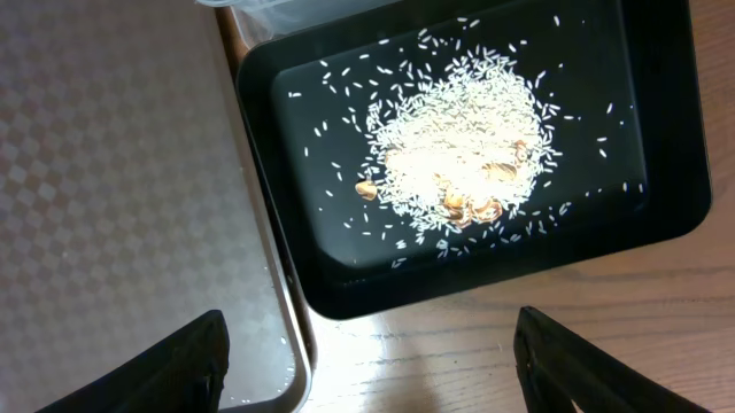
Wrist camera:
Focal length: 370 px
How far is point 229,107 from where the picture was taken? (Unit: centimetres) Roughly is fine. Format: JSON Answer: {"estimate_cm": 27}
please estimate depth for point 261,379
(Unit: centimetres) Roughly is fine. Format: JSON Answer: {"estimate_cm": 31}
Estimate, in the real 3D scene, the distance from point 261,379 to point 525,334. (Unit: centimetres) Roughly is fine. Format: JSON Answer: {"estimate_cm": 28}
How far away does point 525,334 sit from the point where this was shot? (Unit: centimetres) Roughly is fine. Format: JSON Answer: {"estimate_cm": 9}
Distance of point 229,107 relative to point 346,47? (Unit: centimetres) Roughly is fine. Format: JSON Answer: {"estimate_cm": 9}
the depth at point 240,51? (Unit: centimetres) Roughly is fine. Format: JSON Answer: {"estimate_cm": 26}
